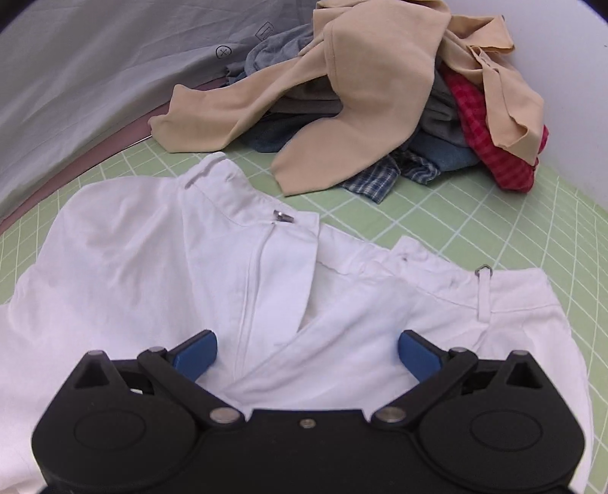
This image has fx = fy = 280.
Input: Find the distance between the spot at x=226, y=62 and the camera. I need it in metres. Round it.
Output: 0.37 metres.
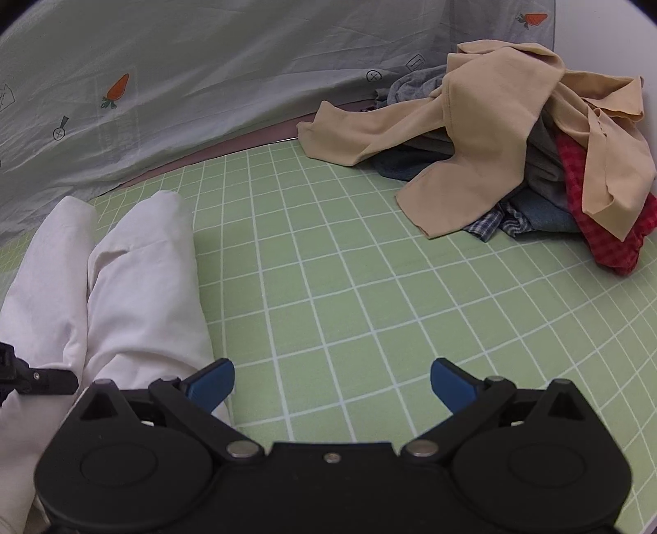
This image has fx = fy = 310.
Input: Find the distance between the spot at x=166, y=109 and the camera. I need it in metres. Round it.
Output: 0.40 metres.
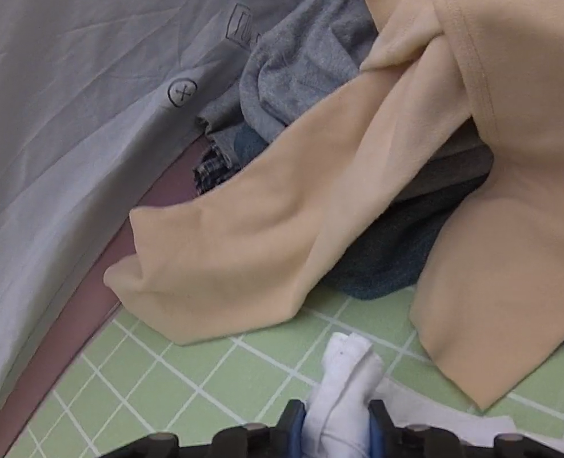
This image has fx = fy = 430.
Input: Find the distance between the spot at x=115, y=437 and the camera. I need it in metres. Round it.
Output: 0.23 metres.
